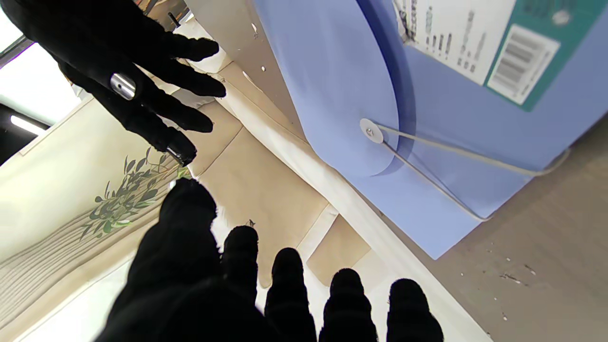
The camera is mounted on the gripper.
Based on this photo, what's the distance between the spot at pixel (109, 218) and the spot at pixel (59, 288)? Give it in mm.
~197 mm
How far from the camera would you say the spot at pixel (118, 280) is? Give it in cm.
Roughly 61.3 cm from the viewpoint.
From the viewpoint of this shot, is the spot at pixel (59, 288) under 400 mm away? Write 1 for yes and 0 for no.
0
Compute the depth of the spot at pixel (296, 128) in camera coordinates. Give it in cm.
That's 67.0 cm.
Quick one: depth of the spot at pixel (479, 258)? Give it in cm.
26.7 cm.
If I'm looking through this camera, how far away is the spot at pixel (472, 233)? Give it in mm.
Approximately 248 mm.
